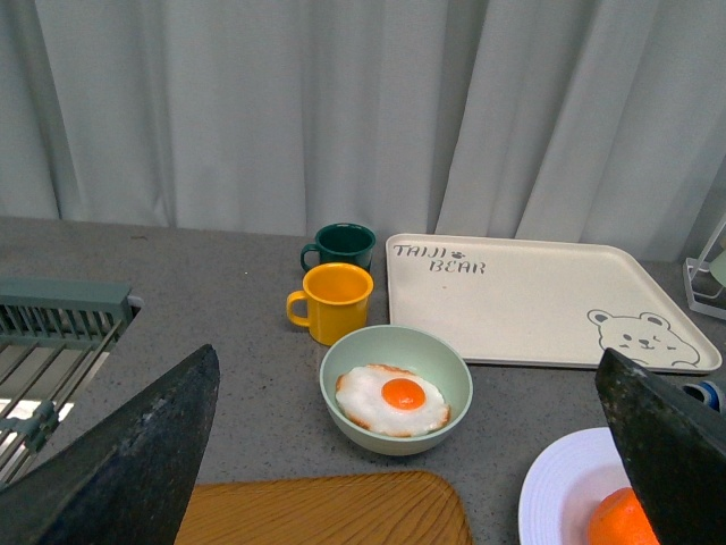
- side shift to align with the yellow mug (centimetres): left 4
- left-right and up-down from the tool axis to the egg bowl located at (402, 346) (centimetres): right 3, then down 22
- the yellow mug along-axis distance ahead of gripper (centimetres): 37
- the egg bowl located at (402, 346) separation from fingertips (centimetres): 36
